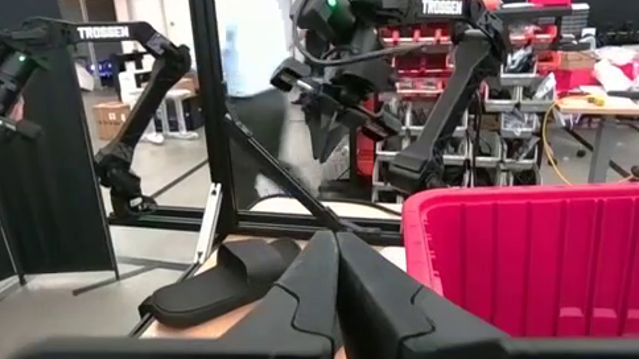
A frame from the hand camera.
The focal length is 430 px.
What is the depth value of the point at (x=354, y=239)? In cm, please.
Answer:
9.9cm.
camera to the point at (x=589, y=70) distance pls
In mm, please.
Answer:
2216mm.
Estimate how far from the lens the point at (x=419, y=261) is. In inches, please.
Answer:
13.5in.
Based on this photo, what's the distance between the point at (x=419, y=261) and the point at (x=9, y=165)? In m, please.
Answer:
2.306m.
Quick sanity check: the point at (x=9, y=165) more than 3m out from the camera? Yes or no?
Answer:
No.
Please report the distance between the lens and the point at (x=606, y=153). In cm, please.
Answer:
220.3cm.
